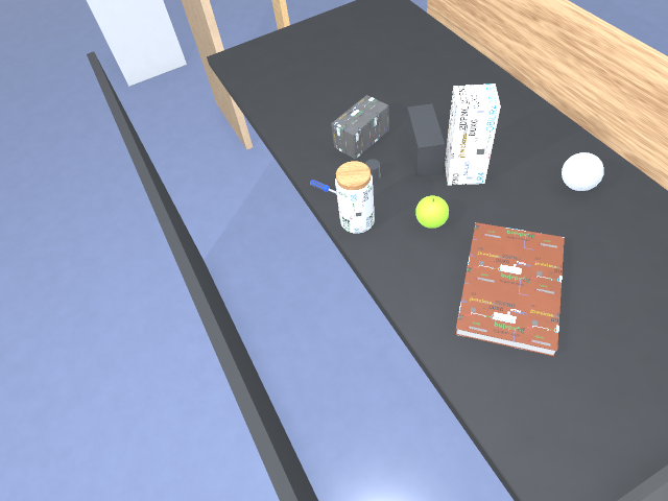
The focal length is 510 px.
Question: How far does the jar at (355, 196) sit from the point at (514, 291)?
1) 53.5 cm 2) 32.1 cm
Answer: 2

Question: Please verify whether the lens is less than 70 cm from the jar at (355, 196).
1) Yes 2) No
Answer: 2

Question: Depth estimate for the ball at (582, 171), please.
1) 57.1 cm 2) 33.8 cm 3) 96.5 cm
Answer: 3

